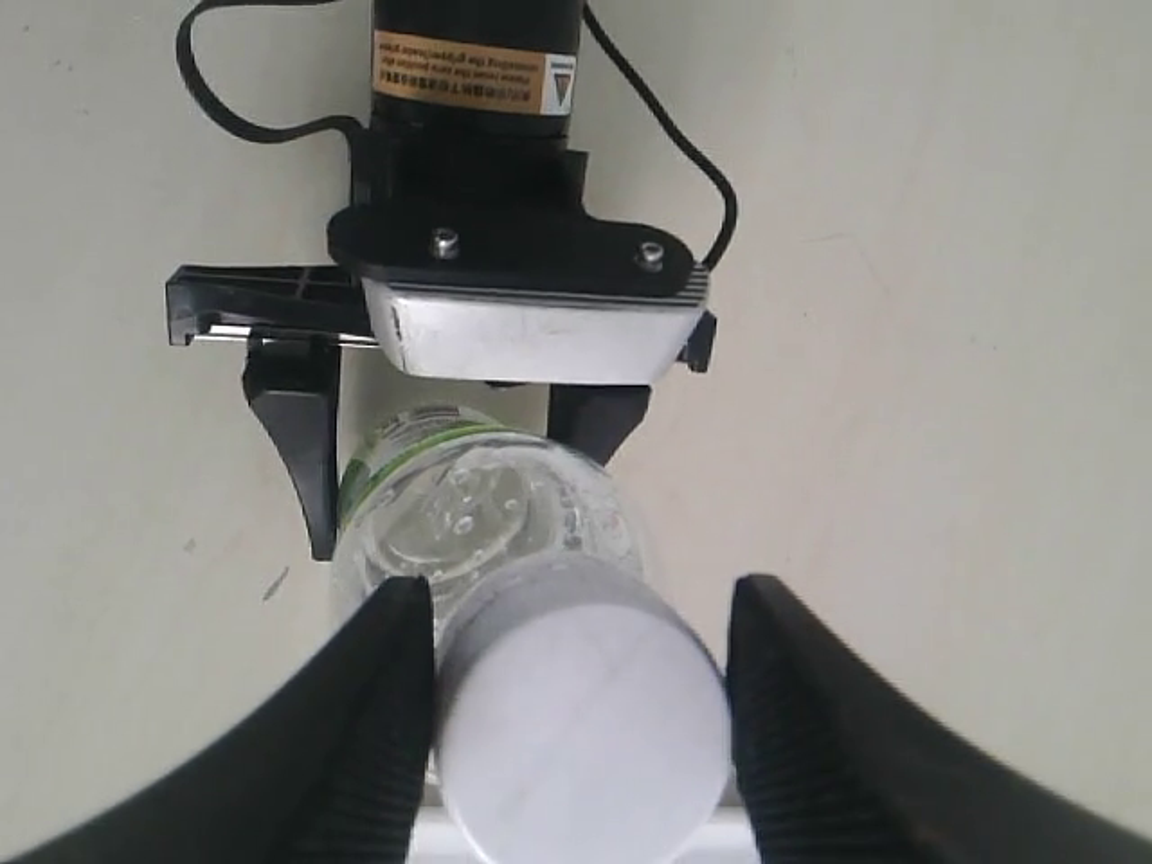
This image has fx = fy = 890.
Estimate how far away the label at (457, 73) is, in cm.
24.0
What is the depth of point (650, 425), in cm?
37.1
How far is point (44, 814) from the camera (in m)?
0.301
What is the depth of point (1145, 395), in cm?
44.3
